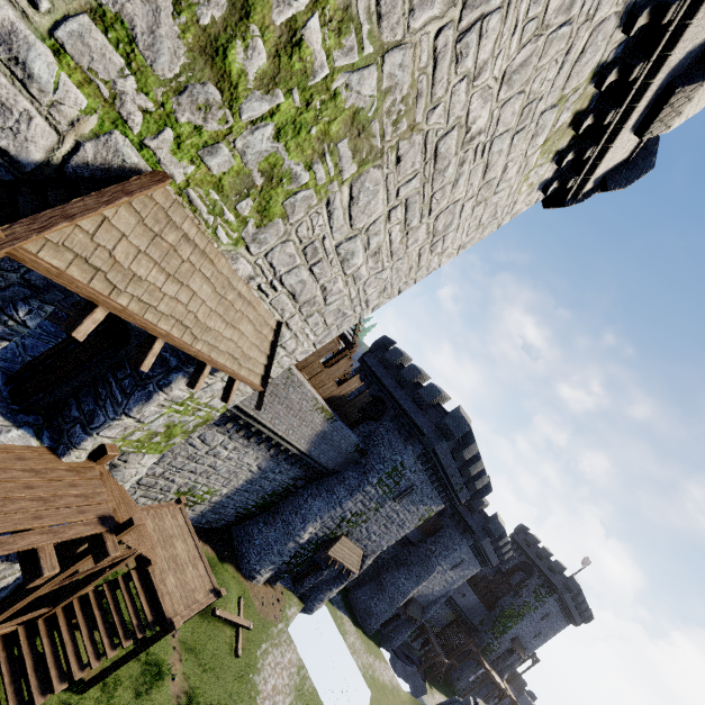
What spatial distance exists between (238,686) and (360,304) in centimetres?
1892

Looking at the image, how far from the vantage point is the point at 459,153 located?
679 cm

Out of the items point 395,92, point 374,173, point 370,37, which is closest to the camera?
point 370,37

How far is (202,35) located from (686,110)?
11392mm

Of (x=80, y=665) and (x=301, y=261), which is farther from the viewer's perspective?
(x=80, y=665)

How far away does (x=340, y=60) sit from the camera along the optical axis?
4.13 m

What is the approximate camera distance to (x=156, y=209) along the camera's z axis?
4137 millimetres

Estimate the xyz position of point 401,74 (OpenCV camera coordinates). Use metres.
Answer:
(0.65, -3.64, 4.74)

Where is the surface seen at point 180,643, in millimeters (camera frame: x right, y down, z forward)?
(-7238, 12237, 14997)

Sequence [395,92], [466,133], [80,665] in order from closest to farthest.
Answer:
1. [395,92]
2. [466,133]
3. [80,665]

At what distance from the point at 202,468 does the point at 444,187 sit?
1563 cm

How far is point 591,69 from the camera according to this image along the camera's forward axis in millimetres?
7047

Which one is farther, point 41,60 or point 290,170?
point 290,170

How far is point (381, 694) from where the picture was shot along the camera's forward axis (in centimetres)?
2982

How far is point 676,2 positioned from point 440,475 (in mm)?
24702

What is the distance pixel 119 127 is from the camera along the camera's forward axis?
344 centimetres

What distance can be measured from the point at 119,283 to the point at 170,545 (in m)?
12.5

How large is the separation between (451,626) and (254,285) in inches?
2430

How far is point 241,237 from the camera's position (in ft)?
17.7

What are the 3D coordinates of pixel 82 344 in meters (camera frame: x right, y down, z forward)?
(-5.18, -0.15, 6.86)

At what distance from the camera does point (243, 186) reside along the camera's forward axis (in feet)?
15.5

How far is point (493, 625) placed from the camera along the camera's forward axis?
52.8 meters

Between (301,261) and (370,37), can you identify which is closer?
(370,37)
